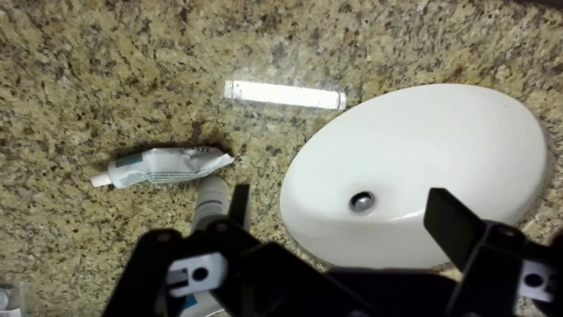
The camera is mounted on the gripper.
Q: More than 7.8 centimeters wide: is that true of the toothpaste @ <165, 165>?
A: Nope
Q: How far does the toothpaste @ <165, 165> extend at its longest?
A: 14.5 centimeters
Q: Depth to the toothpaste @ <165, 165>, please.
A: 38.4 centimeters
